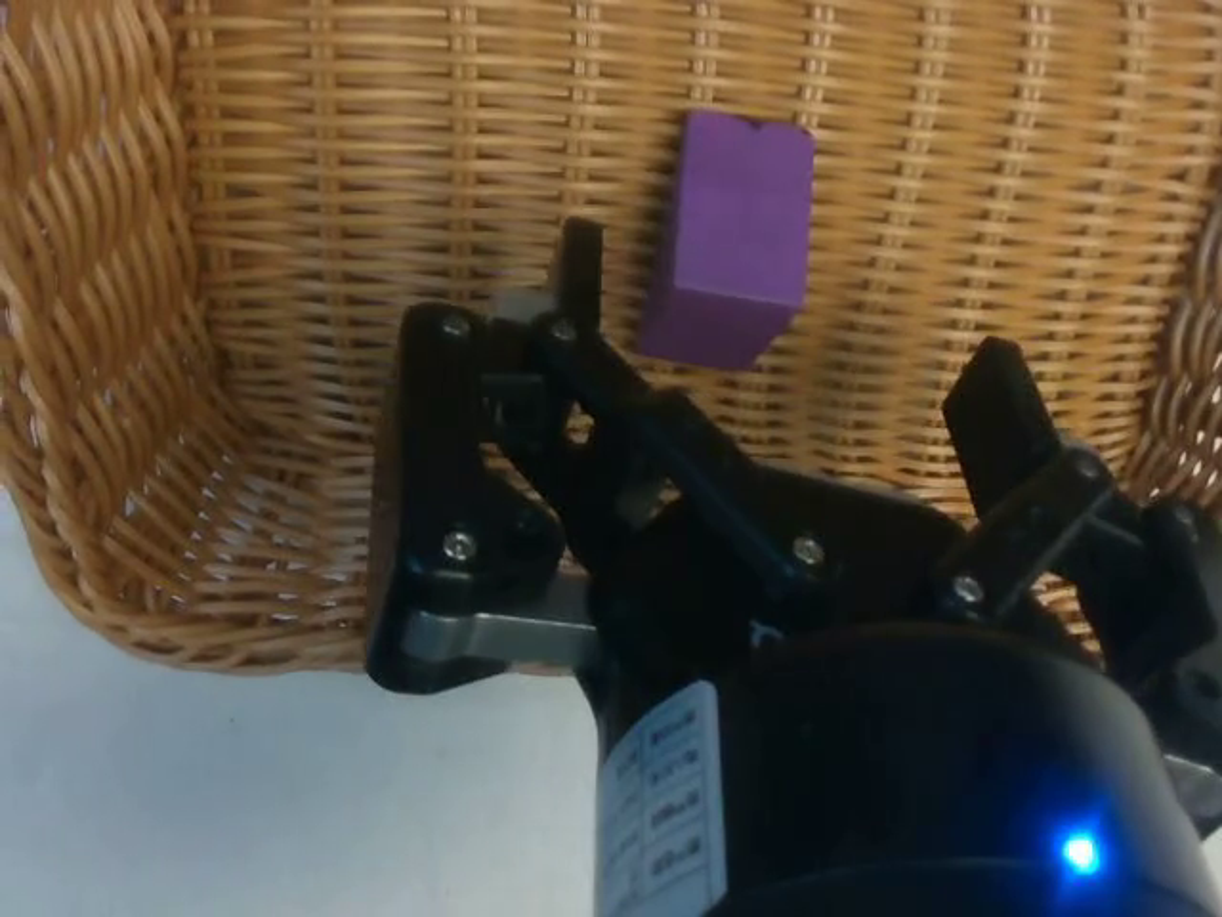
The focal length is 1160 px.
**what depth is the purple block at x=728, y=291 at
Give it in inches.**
9.8 in

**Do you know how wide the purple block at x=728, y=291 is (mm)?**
31 mm

